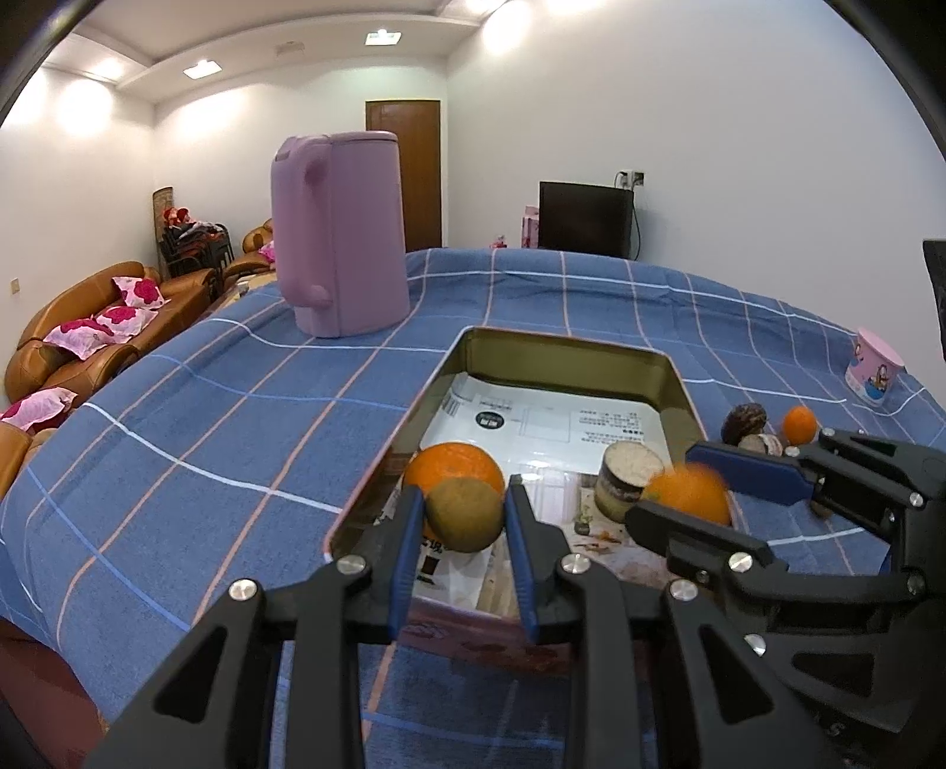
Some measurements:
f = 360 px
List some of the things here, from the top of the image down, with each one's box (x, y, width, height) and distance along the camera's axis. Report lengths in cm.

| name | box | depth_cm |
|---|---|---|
| brown wooden door | [366, 101, 76, 151] | 325.3 |
| black television | [539, 182, 95, 77] | 155.9 |
| brown leather sofa | [222, 251, 51, 41] | 269.4 |

